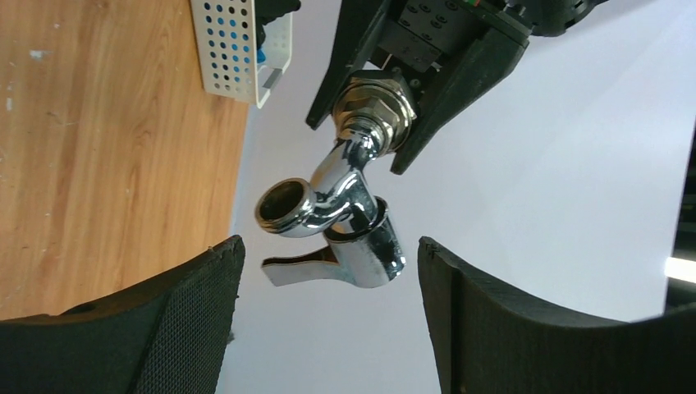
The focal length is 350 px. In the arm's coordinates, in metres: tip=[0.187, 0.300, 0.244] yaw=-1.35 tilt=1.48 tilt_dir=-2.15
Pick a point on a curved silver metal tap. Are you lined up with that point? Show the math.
Curved silver metal tap: at (329, 205)
Spot straight below the gripper: (330, 241)
Gap right in the picture ≈ 0.017 m
Gap up in the picture ≈ 0.022 m
Picture right, in the arm's axes = (cos(yaw), sin(yaw)) = (cos(-1.35), sin(-1.35)) = (0.219, -0.976)
Picture up, in the arm's axes = (-sin(yaw), cos(yaw)) = (0.976, 0.219)
Move = gap right × picture right + gap up × picture up = 0.017 × (0.219, -0.976) + 0.022 × (0.976, 0.219) = (0.025, -0.012) m
New position = tip + move = (0.187, 0.300) + (0.025, -0.012) = (0.212, 0.288) m
Distance to move = √(0.025² + (-0.012)²) = 0.028 m
Lined up (within 0.02 m)? 0.028 ≥ 0.02, so no
